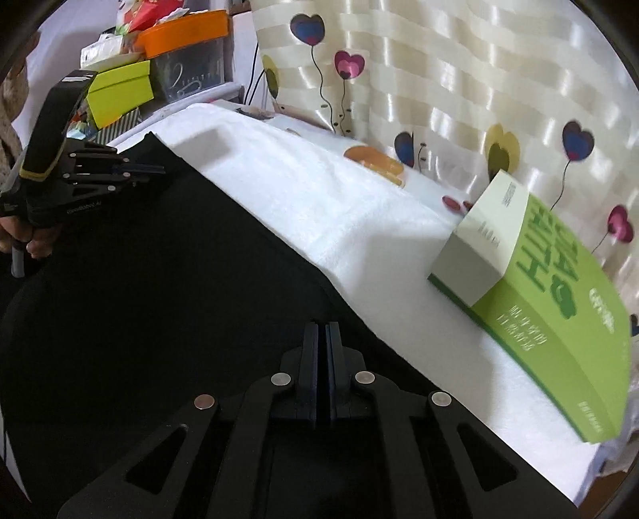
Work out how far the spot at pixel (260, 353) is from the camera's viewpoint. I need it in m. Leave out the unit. 0.12
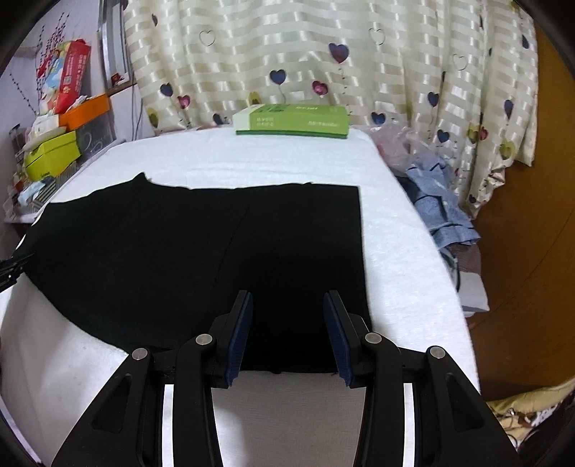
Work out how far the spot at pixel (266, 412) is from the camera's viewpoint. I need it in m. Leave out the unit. 0.10
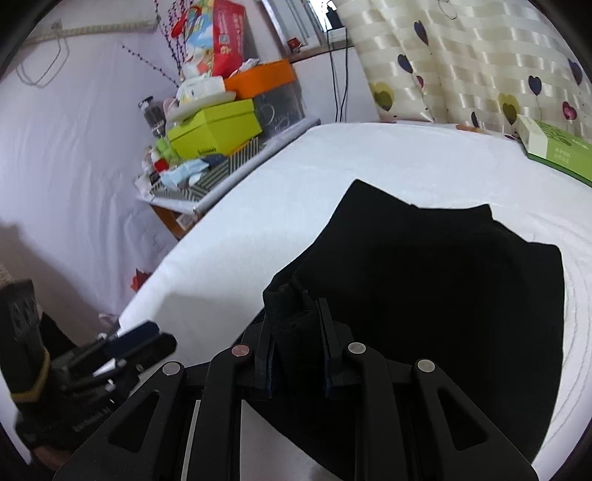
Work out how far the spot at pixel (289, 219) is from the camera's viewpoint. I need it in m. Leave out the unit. 0.26
